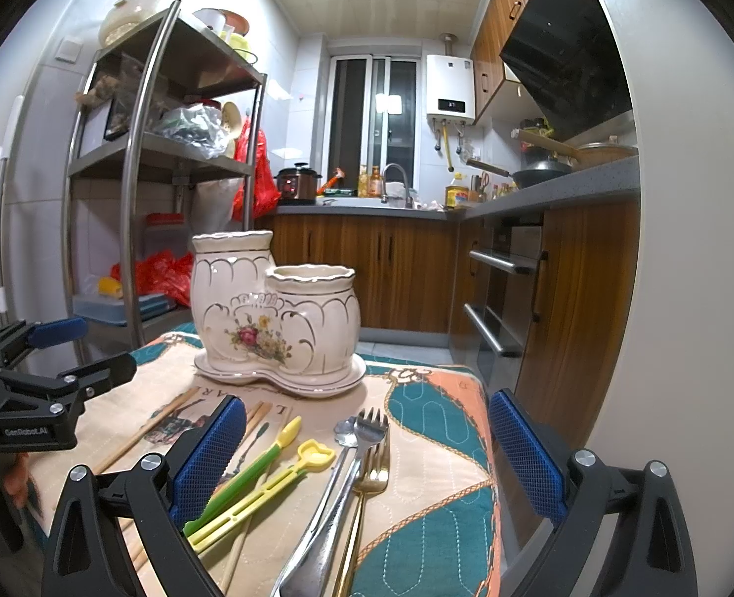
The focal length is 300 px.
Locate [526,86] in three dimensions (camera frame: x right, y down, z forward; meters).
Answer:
(0.788, -1.069, 1.092)

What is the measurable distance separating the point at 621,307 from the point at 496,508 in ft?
1.019

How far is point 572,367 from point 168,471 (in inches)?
20.63

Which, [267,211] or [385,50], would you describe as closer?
[267,211]

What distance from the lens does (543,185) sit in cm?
49.5

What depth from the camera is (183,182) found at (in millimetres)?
994

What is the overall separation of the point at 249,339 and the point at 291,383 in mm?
56

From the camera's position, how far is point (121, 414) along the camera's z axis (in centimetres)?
19.5

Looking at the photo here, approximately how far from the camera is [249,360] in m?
0.273

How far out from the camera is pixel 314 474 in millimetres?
178

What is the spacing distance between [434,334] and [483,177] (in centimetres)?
109.6

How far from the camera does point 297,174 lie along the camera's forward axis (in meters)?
1.744

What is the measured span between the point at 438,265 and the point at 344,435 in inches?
59.38

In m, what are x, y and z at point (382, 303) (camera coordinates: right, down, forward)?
(0.088, 0.029, 1.729)

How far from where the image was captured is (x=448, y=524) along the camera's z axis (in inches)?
5.33

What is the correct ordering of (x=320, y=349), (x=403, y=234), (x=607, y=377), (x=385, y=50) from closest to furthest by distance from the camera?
(x=320, y=349) < (x=607, y=377) < (x=403, y=234) < (x=385, y=50)

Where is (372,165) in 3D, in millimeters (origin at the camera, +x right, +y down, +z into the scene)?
(43, -1031, 2212)

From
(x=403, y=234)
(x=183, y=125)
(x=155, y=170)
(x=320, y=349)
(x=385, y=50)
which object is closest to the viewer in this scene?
(x=320, y=349)

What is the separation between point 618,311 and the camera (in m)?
0.298

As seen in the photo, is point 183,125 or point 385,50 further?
point 385,50

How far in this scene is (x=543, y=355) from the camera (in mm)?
523

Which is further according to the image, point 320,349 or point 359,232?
point 359,232

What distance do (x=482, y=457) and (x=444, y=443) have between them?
3.3 centimetres
